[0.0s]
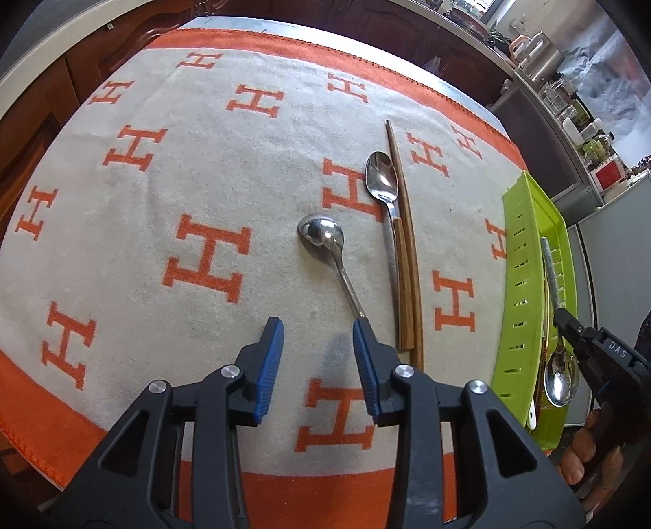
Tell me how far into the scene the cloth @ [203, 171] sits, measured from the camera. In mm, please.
Looks like 150 millimeters.
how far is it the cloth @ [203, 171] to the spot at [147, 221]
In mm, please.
Around 51 millimeters, point to point.
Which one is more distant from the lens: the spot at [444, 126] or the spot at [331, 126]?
The spot at [444, 126] is the farther one.
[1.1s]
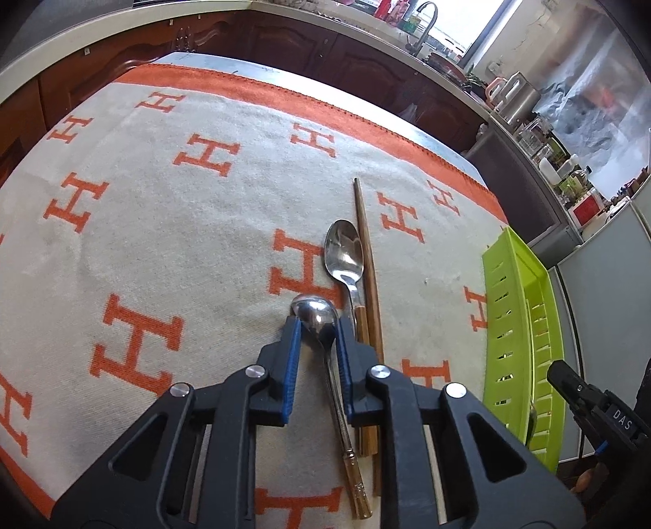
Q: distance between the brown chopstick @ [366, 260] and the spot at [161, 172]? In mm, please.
Just about 160 millimeters.
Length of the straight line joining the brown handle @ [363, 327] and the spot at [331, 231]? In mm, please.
Close to 66 millimeters.
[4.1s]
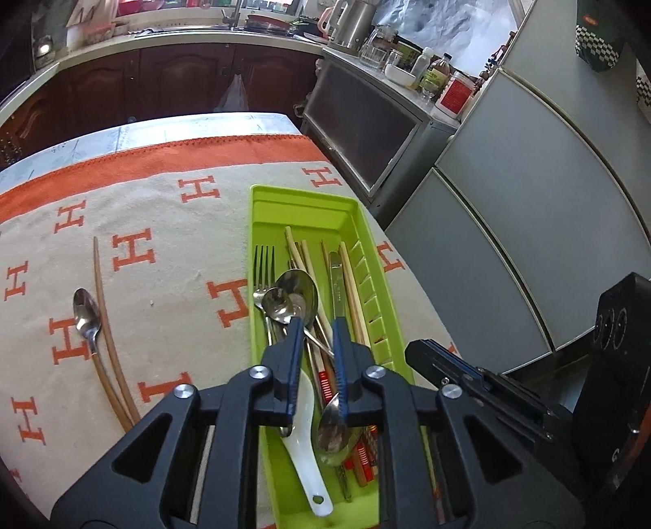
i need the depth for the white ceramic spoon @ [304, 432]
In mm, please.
Close to 149 millimeters.
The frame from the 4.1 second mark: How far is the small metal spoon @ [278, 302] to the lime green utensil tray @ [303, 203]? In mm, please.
About 109 millimeters apart.
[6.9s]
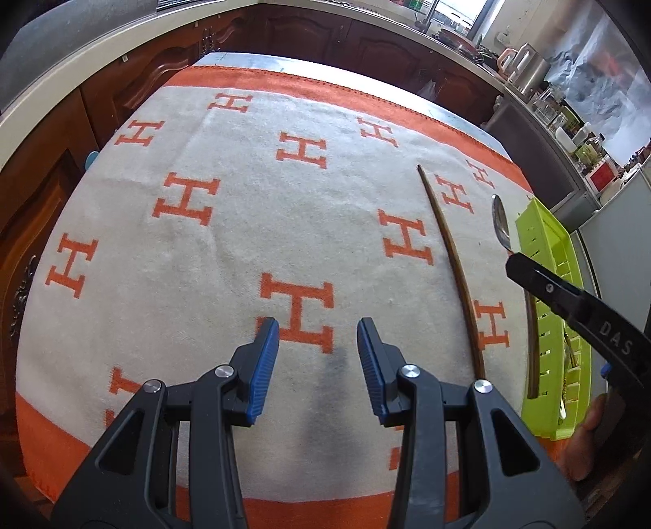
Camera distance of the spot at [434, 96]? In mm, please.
It's roughly 838 millimeters from the lens.
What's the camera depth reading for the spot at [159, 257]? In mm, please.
Roughly 139 millimeters from the viewpoint.
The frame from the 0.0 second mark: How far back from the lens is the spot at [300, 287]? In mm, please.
Close to 141 millimeters.
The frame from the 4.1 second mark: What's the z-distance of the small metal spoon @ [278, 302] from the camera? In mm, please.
Roughly 202 millimeters.
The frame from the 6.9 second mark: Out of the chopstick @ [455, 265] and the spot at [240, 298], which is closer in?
Going with the spot at [240, 298].
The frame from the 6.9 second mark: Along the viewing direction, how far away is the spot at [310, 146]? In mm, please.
Roughly 222 millimeters from the viewpoint.
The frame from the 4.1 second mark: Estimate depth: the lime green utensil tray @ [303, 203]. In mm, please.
I'd estimate 258 millimeters.
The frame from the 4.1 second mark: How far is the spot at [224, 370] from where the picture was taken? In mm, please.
Roughly 170 millimeters.
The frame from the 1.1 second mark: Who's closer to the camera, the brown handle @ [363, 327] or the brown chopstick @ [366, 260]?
The brown handle is closer to the camera.
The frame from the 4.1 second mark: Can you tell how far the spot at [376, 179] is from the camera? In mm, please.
731 millimeters from the camera.
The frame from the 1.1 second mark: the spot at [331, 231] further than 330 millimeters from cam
No
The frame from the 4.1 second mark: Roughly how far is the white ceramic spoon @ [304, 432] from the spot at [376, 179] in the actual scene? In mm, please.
About 710 millimeters apart.
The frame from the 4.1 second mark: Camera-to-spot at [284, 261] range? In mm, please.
Maybe 245 millimeters.
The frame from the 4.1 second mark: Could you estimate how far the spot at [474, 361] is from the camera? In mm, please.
Depth: 521 millimeters.
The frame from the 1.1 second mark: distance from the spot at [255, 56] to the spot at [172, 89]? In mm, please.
Around 751 millimeters.
